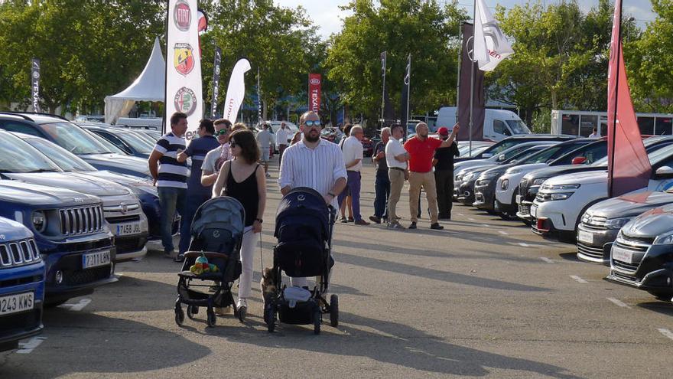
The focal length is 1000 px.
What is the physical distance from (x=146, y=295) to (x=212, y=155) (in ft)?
5.83

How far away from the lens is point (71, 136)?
15.3 meters

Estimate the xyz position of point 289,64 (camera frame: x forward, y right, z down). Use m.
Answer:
(62.09, -2.92, -7.74)

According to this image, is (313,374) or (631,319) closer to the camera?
(313,374)

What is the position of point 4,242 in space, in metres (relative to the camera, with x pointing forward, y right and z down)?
(6.54, -2.17, 0.35)

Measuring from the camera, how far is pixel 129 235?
1121 cm

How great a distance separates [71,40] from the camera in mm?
55062

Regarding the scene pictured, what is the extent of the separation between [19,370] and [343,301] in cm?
396

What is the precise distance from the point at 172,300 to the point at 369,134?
55.4 meters

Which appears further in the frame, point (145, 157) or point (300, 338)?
point (145, 157)

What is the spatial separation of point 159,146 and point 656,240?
6216 mm

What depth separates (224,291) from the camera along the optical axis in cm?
877

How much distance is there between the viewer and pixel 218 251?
28.7 ft

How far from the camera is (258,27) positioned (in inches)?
2434

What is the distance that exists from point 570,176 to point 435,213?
355cm

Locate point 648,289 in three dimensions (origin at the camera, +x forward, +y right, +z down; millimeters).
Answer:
(9805, 3063, 982)

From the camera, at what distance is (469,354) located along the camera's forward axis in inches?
309

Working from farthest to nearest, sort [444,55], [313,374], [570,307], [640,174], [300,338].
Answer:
[444,55]
[640,174]
[570,307]
[300,338]
[313,374]

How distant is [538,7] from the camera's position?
6556 centimetres

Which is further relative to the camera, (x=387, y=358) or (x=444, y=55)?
(x=444, y=55)

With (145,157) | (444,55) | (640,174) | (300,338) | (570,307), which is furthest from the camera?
(444,55)

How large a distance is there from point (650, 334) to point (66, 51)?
50256 millimetres

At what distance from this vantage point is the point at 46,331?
331 inches
